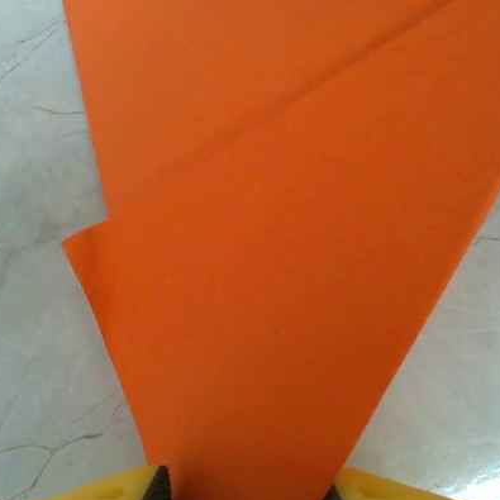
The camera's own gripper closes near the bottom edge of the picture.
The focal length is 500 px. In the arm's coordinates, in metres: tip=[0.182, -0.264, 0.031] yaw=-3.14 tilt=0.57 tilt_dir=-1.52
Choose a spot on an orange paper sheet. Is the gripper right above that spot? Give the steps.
Orange paper sheet: at (265, 279)
Where the gripper would land: (241, 490)
Offset right in the image ~ 0.004 m
Offset up in the image ~ 0.040 m
Image right, in the arm's axes = (cos(yaw), sin(yaw)) = (cos(-3.14), sin(-3.14)) = (-1.000, -0.002)
Image up, in the arm's axes = (-sin(yaw), cos(yaw)) = (0.002, -1.000)
Move = offset right * image right + offset up * image up = 0.004 * (-1.000, -0.002) + 0.040 * (0.002, -1.000) = (-0.004, -0.040) m
Goal = tip + move = (0.182, -0.264) + (-0.004, -0.040) = (0.178, -0.304) m
Length of the move = sqrt((-0.004)**2 + (-0.040)**2) = 0.040 m
Lined up (within 0.02 m)? 0.040 >= 0.02, so no
